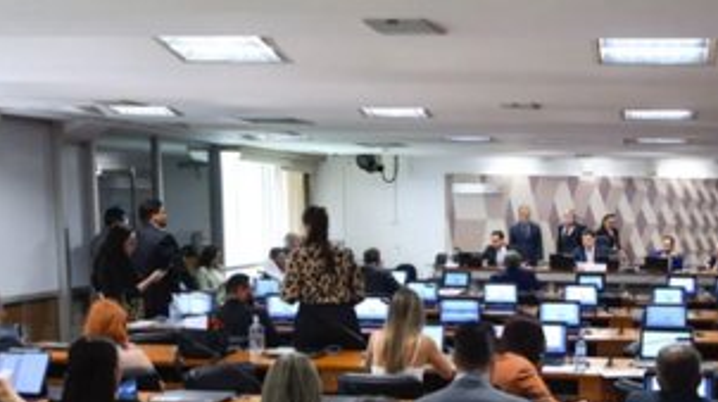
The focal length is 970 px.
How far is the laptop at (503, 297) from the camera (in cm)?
978.9
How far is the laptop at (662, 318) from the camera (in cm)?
820.3
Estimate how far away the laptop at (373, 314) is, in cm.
855.9
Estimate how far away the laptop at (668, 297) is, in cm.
993.8
